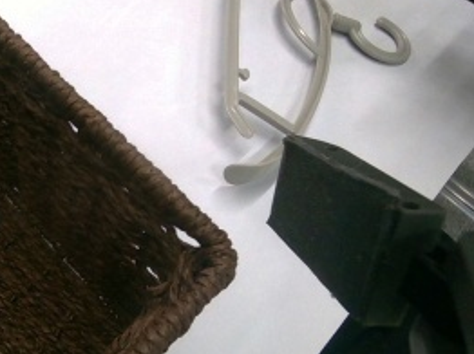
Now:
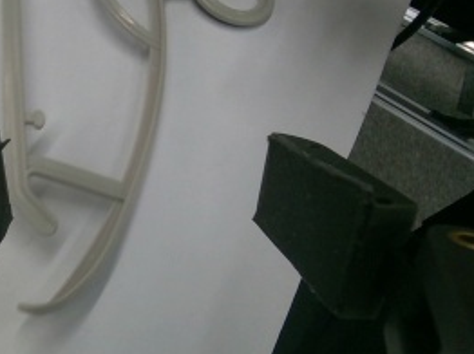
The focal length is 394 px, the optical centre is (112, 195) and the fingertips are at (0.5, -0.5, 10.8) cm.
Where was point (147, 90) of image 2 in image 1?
[311, 82]
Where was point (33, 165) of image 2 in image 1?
[241, 96]
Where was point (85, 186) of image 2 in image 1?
[274, 116]
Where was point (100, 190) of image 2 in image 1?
[281, 124]
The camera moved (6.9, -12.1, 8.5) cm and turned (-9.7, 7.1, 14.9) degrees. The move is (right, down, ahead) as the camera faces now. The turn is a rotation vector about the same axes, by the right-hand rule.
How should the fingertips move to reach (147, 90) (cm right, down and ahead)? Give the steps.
In image 1: (311, 82)
Lens distortion: small
Corrected for the turn = (311, 82) rotated by (9.7, -7.1, -14.9) degrees = (221, -30)
Shift in y = -30 - 90 = -120 px
Pixels from centre = -30 - 195 = -225 px
Depth = (focal length * move down - pixels from centre * move ahead) / shift = (394 * (-12.1) - (-225) * 8.5) / (-120) = (-4767.4 - (-1912.5)) / (-120) = -2854.9 / (-120) = 23.8 cm
Right of the camera = (x - centre x) * depth / focal length = (147 - 112) * 23.8 / 394 = 2.1 cm
Down from the camera = (y - centre y) * depth / focal length = (90 - 195) * 23.8 / 394 = -6.3 cm
From the fingertips = (right, down, depth) - fingertips = (2.1, -6.3, 23.8) - (0.5, -0.5, 10.8) = (1.6, -5.8, 13.0) cm
Between the fingers? no
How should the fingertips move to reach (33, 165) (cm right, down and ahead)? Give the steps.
In image 1: (241, 96)
Lens distortion: small
Corrected for the turn = (241, 96) rotated by (9.7, -7.1, -14.9) degrees = (156, 0)
Shift in y = 0 - 165 = -165 px
Pixels from centre = 0 - 195 = -195 px
Depth = (focal length * move down - pixels from centre * move ahead) / shift = (394 * (-12.1) - (-195) * 8.5) / (-165) = (-4767.4 - (-1657.5)) / (-165) = -3109.9 / (-165) = 18.8 cm
Right of the camera = (x - centre x) * depth / focal length = (33 - 112) * 18.8 / 394 = -3.8 cm
Down from the camera = (y - centre y) * depth / focal length = (165 - 195) * 18.8 / 394 = -1.4 cm
From the fingertips = (right, down, depth) - fingertips = (-3.8, -1.4, 18.8) - (0.5, -0.5, 10.8) = (-4.3, -0.9, 8.0) cm
Between the fingers? no
